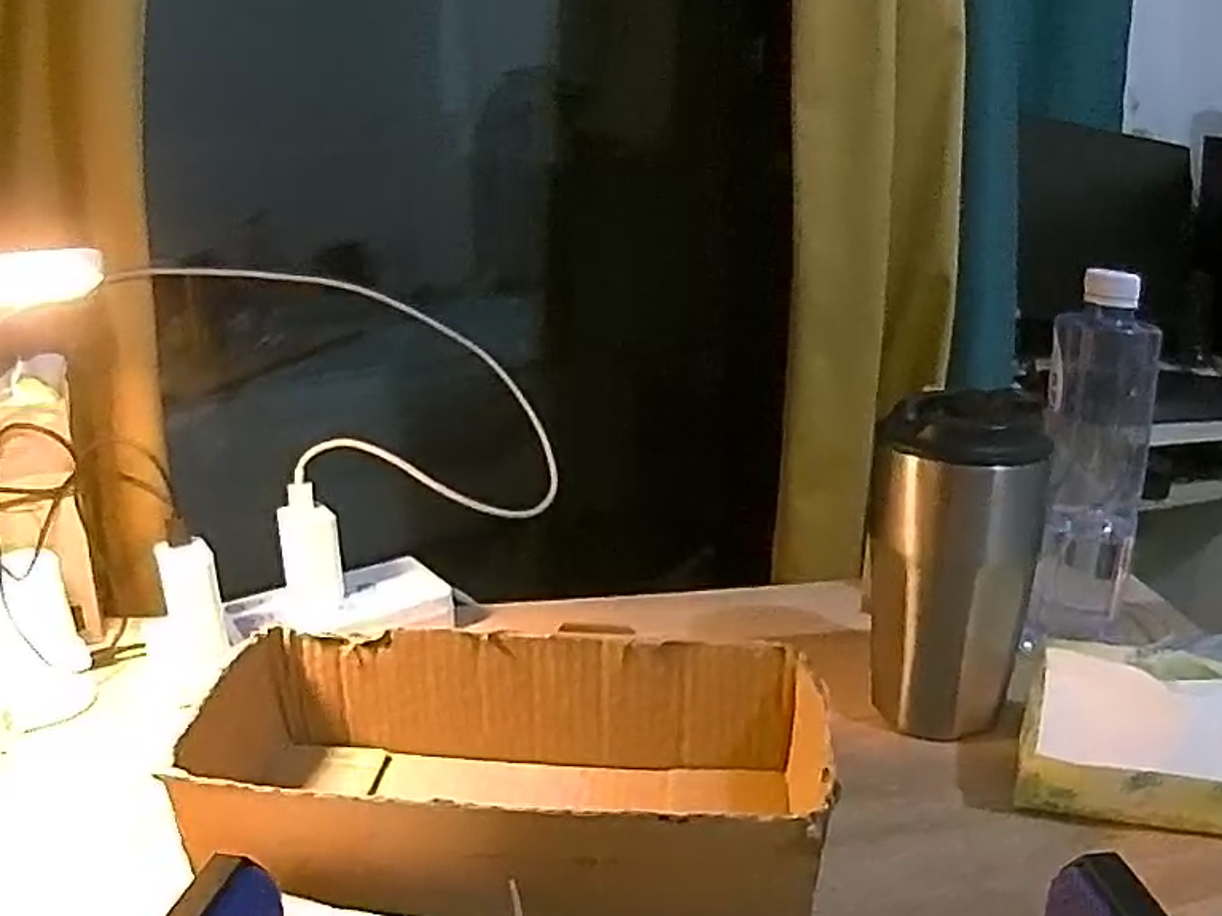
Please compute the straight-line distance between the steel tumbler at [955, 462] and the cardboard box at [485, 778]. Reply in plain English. Measured point to point, the steel tumbler at [955, 462] and the cardboard box at [485, 778] are 264 millimetres apart.
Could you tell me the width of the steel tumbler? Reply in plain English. The physical width of the steel tumbler comes out to 82 millimetres.
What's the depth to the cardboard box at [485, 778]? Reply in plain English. In this image, the depth of the cardboard box at [485, 778] is roughly 460 millimetres.
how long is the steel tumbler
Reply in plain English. The longest visible dimension of the steel tumbler is 175 millimetres.
